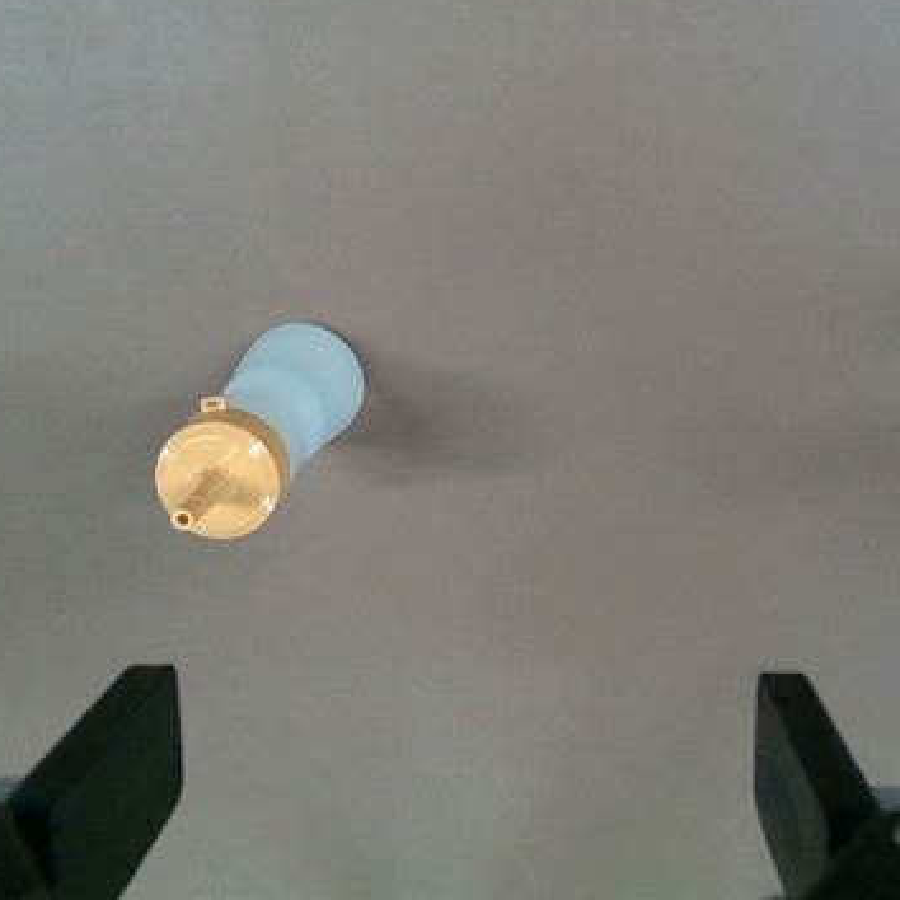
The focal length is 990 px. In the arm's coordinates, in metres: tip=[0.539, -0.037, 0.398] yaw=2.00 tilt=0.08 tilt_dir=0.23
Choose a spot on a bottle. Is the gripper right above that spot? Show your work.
Bottle: pixel (225, 469)
Going straight down, the gripper lands at: (525, 302)
Error right in the image ~ -0.122 m
Error up in the image ~ -0.042 m
Image right, in the arm's axes = (cos(yaw), sin(yaw)) = (cos(2.00), sin(2.00)) = (-0.416, 0.909)
Image up, in the arm's axes = (-sin(yaw), cos(yaw)) = (-0.909, -0.416)
Move = error right * image right + error up * image up = -0.122 * (-0.416, 0.909) + (-0.042) * (-0.909, -0.416) = (0.089, -0.093) m
Target = tip + move = (0.539, -0.037) + (0.089, -0.093) = (0.628, -0.130) m
Length of the move = sqrt(0.089**2 + (-0.093)**2) = 0.129 m
Lined up (within 0.02 m)? 0.129 >= 0.02, so no
